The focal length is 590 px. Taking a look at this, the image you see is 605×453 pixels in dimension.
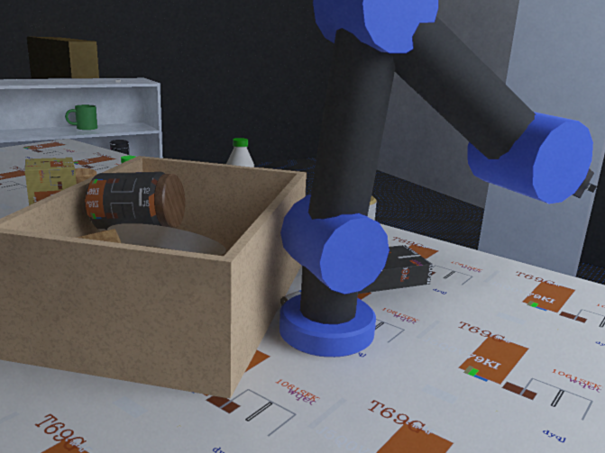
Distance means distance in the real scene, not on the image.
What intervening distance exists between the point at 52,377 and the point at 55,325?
63 mm

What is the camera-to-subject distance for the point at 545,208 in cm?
239.5

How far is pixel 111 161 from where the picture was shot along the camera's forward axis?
1.67 meters

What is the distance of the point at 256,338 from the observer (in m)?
0.76

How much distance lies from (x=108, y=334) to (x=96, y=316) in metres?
0.03

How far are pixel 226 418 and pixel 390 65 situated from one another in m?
0.44

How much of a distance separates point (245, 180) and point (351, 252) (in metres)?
0.33

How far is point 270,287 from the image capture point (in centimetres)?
80.7

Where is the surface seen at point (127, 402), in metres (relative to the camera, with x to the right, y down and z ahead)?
(-0.196, 0.197, 0.653)

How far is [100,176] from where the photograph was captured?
832 mm

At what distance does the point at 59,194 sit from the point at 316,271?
37.1cm

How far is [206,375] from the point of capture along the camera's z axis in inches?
26.15

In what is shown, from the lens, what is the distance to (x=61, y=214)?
0.80m

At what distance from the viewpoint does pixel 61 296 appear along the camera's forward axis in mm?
669

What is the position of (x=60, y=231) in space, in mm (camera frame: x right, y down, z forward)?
(-330, 7, 804)

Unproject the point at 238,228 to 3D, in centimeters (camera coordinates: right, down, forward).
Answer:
(-11.2, 0.3, 102.6)

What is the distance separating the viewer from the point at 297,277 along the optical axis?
38.94 inches

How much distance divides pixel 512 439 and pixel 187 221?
645mm
